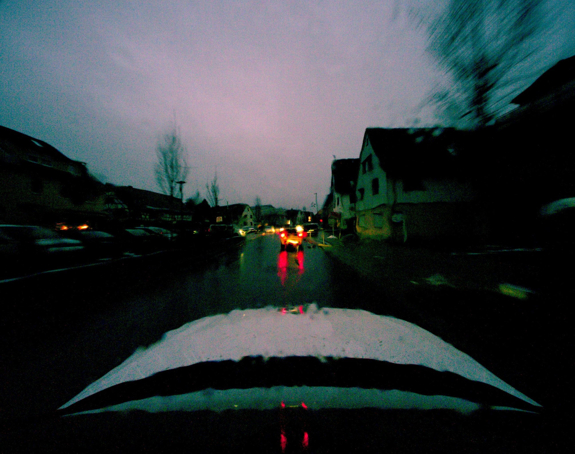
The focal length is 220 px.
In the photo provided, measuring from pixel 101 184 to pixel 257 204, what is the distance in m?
24.2

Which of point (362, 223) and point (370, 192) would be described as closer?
point (370, 192)

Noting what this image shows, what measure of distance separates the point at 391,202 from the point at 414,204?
1.66 m

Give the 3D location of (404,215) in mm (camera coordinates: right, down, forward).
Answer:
(8037, -717, 15313)

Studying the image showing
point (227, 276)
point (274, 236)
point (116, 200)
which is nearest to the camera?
point (227, 276)

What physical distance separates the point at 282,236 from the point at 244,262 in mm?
5815

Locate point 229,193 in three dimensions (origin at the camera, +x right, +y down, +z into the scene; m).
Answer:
(-11.15, -5.67, 38.82)

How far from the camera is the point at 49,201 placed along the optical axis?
19.6 metres

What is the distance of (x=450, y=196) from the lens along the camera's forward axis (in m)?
15.8

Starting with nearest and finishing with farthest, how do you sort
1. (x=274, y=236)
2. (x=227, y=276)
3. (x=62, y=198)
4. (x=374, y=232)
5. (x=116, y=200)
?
(x=227, y=276)
(x=274, y=236)
(x=374, y=232)
(x=62, y=198)
(x=116, y=200)

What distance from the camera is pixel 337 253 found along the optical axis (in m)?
11.2

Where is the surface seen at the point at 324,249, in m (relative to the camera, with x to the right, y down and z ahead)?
(2.05, 1.46, 13.44)

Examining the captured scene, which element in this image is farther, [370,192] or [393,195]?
[370,192]

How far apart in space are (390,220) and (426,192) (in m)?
3.28

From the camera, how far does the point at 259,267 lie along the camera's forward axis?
8.24 meters

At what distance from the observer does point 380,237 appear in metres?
17.5

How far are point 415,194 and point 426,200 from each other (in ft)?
3.11

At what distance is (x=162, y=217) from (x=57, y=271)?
49900mm

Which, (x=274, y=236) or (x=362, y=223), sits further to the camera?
(x=362, y=223)

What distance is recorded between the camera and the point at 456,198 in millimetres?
15794

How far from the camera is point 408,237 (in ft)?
51.6

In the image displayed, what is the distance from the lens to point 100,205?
25.7 meters

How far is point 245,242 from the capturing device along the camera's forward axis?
22.0 metres
